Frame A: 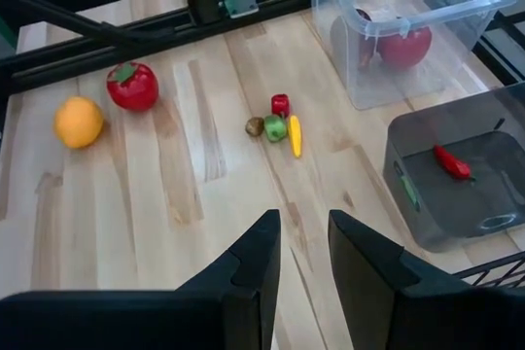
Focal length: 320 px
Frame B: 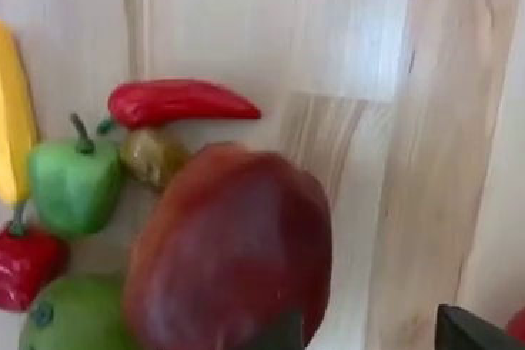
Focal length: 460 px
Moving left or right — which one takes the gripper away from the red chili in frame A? left
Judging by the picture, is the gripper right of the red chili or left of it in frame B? right
